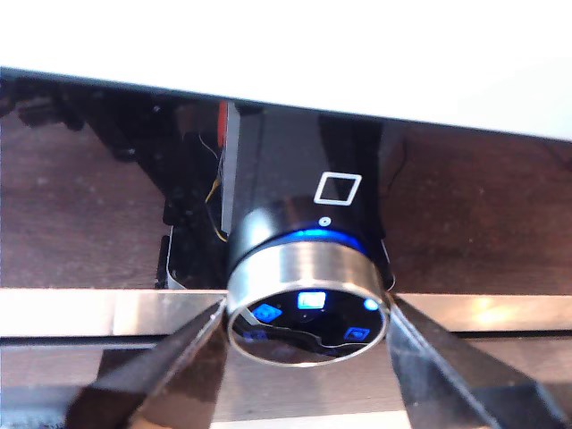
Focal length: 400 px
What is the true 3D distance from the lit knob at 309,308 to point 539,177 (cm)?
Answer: Straight line: 7.7 cm.
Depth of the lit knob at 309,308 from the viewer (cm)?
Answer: Looks like 11.6 cm.
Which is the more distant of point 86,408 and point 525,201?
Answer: Point 525,201 is more distant.
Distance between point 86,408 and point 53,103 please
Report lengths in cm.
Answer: Approximately 5.9 cm.
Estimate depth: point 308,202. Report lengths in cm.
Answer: Around 11.1 cm.
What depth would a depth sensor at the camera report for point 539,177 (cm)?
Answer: The camera is 11.8 cm from point 539,177.
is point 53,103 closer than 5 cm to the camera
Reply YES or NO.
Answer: NO
